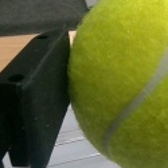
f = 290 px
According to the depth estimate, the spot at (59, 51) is 10 centimeters from the camera.
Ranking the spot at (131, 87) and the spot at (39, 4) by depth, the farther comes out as the spot at (39, 4).
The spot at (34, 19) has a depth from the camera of 150 centimeters.
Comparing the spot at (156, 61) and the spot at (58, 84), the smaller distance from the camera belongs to the spot at (156, 61).
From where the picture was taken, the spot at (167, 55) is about 7 centimeters away.
